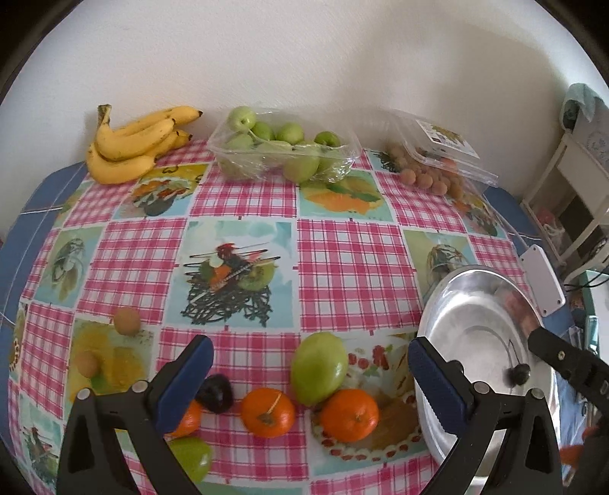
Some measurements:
The checked tablecloth at pixel 343,259 appears at a camera distance of 231 mm.
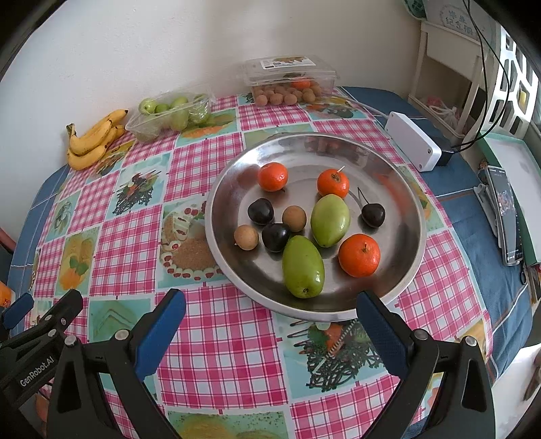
The round shiny metal plate at pixel 414,243 appears at a camera distance of 170 mm.
